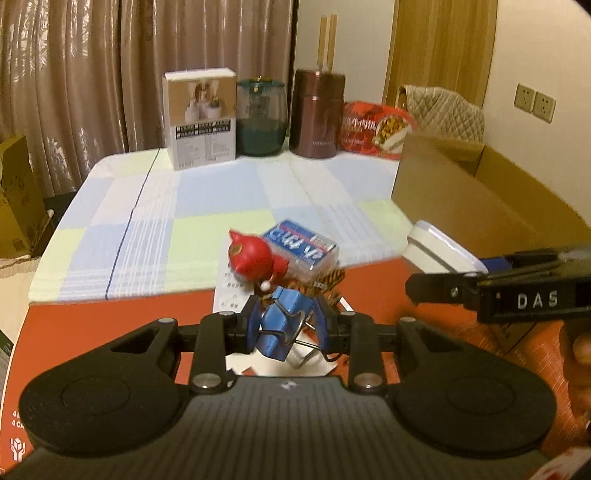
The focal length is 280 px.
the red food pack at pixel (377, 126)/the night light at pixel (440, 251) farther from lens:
The red food pack.
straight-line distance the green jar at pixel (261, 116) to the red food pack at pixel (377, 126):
27.9 centimetres.
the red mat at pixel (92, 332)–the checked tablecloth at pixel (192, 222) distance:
21.0 centimetres.
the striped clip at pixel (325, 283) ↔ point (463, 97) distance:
90.7 centimetres.
